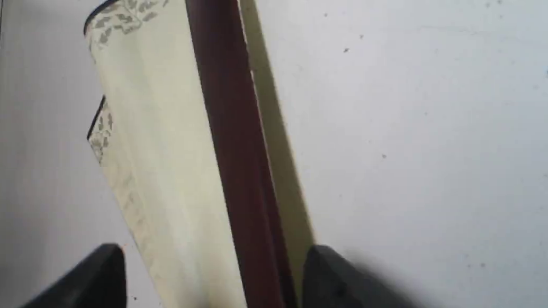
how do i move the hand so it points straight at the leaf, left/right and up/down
0.7 in to the left; 0.3 in up
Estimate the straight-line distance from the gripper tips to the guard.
1.8 in
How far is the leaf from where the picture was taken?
7.3 in
